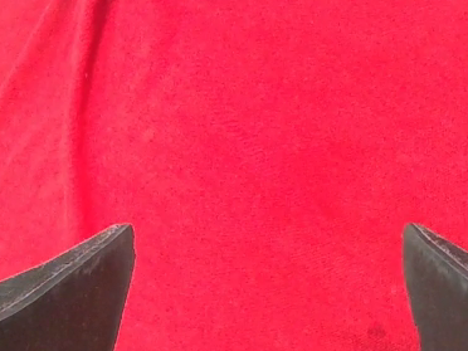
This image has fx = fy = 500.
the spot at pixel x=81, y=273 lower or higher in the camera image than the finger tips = lower
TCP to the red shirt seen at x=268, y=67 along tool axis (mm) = 131
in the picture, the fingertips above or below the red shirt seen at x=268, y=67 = below
